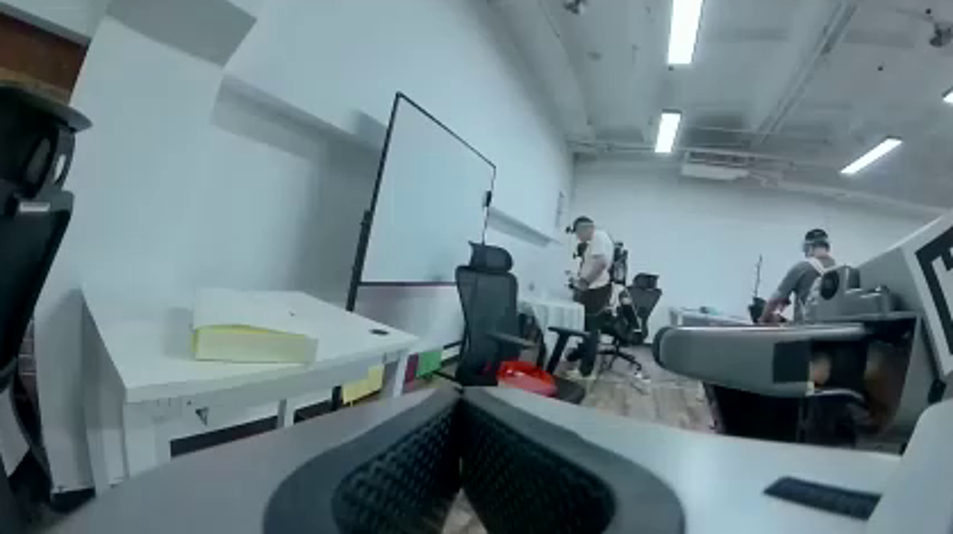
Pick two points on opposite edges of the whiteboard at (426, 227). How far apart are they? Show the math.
Real span ≈ 87.2 cm
Endpoints: (416, 284), (445, 127)
Span in the image = √((445 − 416)² + (284 − 127)²) = 160 px
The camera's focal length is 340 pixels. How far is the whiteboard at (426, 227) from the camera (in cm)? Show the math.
Distance = focal length × real span / span in the image = 340 × 87.2 / 160 = 185.3 cm
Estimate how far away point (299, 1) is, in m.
1.144
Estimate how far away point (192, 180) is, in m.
0.905
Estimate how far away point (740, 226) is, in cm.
410.6
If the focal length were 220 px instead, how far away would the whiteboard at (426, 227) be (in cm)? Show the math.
Distance = focal length × real span / span in the image = 220 × 87.2 / 160 = 119.9 cm
